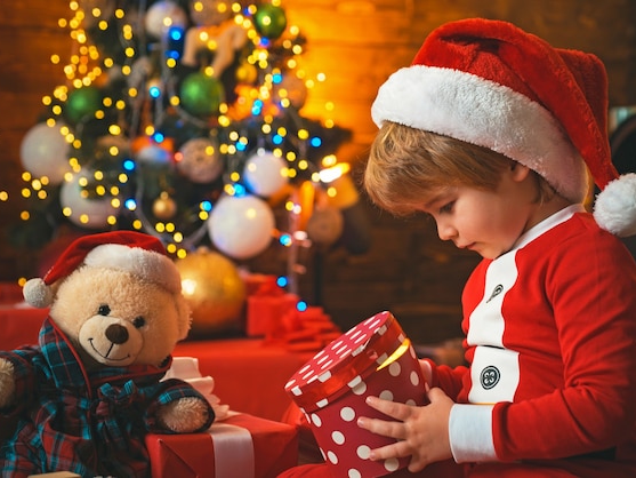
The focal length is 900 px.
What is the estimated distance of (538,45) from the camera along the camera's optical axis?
1165mm

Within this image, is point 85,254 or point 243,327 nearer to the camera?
point 85,254

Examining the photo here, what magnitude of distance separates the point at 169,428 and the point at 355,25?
2323mm

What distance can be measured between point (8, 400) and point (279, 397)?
0.93 metres

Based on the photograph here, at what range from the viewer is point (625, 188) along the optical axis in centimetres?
113

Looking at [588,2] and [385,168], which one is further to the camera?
[588,2]

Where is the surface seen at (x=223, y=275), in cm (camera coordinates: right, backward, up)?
(-26, -249, -10)

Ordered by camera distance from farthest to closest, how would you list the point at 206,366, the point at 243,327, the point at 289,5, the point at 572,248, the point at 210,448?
1. the point at 289,5
2. the point at 243,327
3. the point at 206,366
4. the point at 210,448
5. the point at 572,248

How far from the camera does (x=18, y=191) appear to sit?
2987mm

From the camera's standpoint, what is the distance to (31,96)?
2.98 metres

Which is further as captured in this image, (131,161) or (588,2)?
(588,2)

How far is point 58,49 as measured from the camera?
3.00 meters

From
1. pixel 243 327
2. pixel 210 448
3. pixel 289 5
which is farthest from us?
pixel 289 5

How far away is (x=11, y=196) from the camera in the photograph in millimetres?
2979

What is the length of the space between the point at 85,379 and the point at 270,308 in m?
1.07

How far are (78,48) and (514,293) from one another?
7.18 feet

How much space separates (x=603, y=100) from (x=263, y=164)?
4.70ft

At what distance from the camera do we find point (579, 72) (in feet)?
3.99

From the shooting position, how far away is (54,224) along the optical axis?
2636mm

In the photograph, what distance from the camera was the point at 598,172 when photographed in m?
1.16

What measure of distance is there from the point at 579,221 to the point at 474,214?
135mm

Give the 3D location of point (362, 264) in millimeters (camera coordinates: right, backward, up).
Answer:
(178, -3581, -103)

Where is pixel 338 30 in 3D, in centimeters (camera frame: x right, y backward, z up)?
(8, -346, 80)
